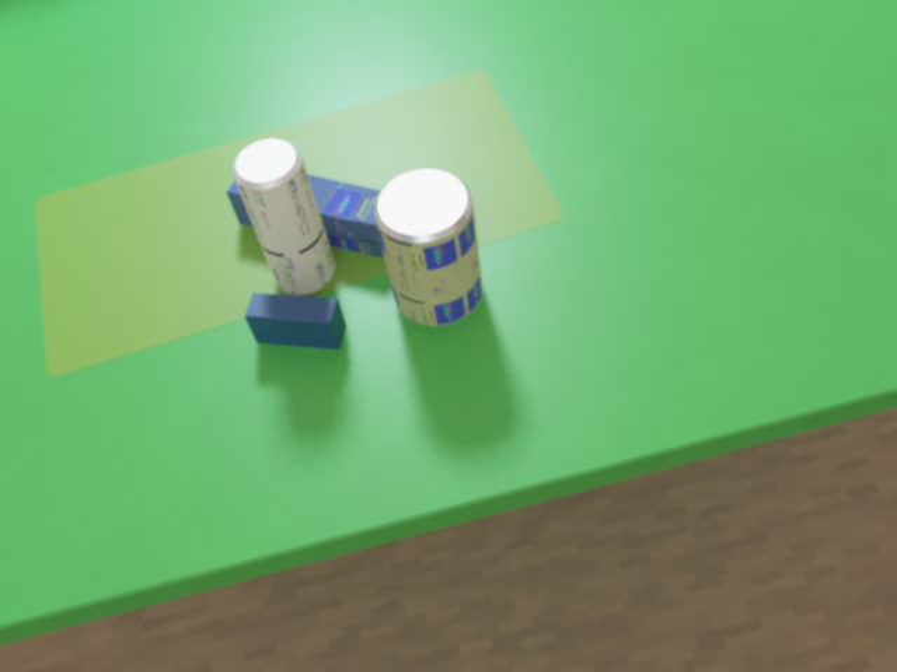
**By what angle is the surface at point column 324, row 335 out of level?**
90 deg.

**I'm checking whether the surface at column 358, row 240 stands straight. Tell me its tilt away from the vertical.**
0 deg.

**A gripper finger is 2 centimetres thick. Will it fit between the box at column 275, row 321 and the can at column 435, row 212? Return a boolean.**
True

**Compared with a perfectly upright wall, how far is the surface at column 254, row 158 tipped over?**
90 deg.

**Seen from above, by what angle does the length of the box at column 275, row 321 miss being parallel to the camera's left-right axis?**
9 deg.

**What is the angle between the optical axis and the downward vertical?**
36 deg.

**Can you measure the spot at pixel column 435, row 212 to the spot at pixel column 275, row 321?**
16 centimetres.

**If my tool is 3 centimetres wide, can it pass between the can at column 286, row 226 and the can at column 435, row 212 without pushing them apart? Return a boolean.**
True

